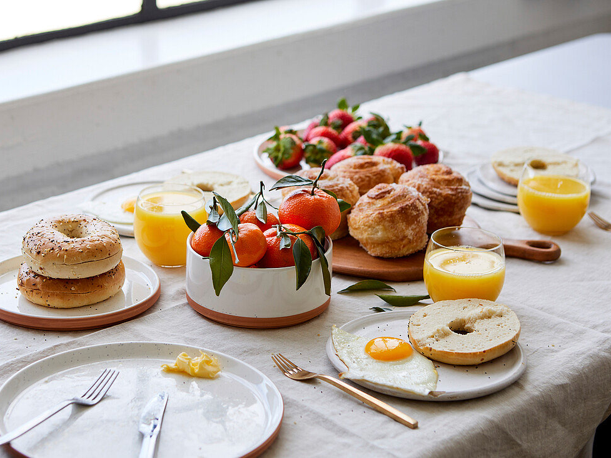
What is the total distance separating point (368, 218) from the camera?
1293 mm

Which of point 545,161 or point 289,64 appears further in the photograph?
point 289,64

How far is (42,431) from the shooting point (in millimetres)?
802

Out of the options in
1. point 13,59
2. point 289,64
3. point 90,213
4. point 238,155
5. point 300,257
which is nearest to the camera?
point 300,257

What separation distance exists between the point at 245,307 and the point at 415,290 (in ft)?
1.10

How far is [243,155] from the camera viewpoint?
1858 mm

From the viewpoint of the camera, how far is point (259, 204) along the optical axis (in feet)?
3.67

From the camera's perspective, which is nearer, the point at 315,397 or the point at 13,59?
the point at 315,397

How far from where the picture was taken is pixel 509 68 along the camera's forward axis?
2825 mm

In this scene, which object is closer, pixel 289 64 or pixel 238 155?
pixel 238 155

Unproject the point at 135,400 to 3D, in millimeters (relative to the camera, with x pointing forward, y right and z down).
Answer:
(882, -221, 222)

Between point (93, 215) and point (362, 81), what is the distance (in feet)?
9.16

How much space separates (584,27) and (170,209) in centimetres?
528

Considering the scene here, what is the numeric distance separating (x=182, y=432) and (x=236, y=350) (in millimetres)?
213

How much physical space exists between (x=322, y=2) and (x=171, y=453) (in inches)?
149

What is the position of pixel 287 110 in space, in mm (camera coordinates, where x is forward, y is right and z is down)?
(3692, -95, -640)

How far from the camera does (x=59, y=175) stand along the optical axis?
2.77 meters

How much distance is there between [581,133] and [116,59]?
6.46 feet

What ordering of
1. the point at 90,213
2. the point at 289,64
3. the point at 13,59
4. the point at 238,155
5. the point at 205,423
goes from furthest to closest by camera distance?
the point at 289,64 → the point at 13,59 → the point at 238,155 → the point at 90,213 → the point at 205,423

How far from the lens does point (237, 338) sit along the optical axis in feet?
3.45

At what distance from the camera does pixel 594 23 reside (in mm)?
5703

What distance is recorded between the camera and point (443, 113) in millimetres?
2225

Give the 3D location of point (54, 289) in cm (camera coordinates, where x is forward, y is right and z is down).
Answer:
(108, -40, 10)
